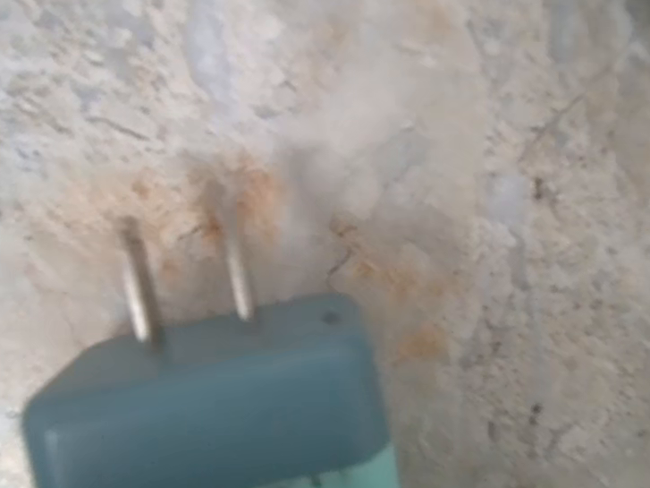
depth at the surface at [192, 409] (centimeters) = 6.7
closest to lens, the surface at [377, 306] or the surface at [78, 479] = surface at [78, 479]
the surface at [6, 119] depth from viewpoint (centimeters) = 8.8
